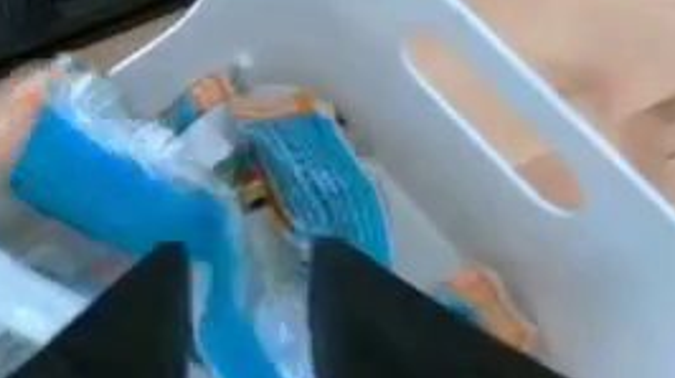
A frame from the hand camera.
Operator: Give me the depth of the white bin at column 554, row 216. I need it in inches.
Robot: ~8.3 in
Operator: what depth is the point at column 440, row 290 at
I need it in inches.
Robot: ~9.3 in
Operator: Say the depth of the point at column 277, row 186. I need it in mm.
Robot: ~225 mm
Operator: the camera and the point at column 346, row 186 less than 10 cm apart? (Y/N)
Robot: N
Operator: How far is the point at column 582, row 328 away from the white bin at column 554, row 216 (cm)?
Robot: ~3.2 cm
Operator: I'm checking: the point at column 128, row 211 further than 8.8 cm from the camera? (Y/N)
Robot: Y
